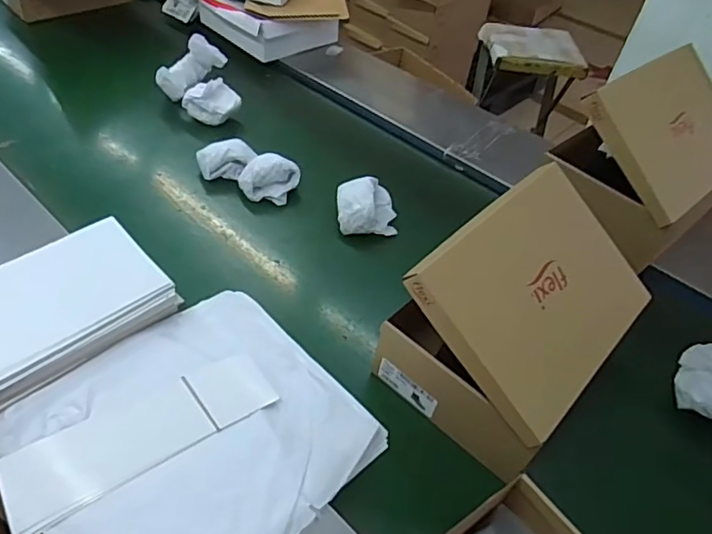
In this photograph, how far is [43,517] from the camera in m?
0.647

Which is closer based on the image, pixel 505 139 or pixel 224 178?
pixel 224 178

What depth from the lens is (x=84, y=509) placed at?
65.3cm

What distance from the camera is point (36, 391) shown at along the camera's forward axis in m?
0.725

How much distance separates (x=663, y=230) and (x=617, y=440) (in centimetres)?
37.5

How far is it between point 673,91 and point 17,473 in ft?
4.137

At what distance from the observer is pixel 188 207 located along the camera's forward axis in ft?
3.627

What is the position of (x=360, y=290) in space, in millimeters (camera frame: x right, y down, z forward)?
(7, 43, 1013)

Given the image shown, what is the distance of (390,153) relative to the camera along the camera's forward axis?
3.678 feet

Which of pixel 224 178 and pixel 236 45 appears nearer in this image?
pixel 224 178

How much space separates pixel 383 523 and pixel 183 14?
1542mm

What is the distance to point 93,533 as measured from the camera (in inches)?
24.64

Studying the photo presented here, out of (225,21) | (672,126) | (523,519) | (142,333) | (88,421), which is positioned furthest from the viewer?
(225,21)

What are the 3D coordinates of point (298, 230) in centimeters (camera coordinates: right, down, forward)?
(-11.4, -7.2, 109.5)

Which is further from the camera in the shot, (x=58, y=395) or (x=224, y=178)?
(x=224, y=178)

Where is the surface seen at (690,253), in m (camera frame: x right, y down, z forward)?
(0.700, -0.028, 1.211)

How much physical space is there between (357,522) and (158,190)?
0.760 metres

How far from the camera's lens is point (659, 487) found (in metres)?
0.913

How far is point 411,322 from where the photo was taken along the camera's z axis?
30.90 inches

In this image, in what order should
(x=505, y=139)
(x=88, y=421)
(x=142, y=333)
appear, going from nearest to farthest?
1. (x=88, y=421)
2. (x=142, y=333)
3. (x=505, y=139)

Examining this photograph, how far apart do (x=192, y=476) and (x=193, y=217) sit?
558mm

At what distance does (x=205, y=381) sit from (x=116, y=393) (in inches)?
4.80

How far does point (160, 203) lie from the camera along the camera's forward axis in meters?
1.104
